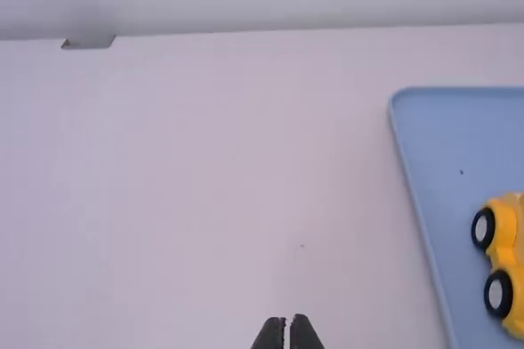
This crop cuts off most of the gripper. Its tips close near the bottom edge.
Question: How far must the fingertips go to be at the yellow car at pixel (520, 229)? No need to be exact. Tell me briefly.
Answer: 7 inches in a straight line.

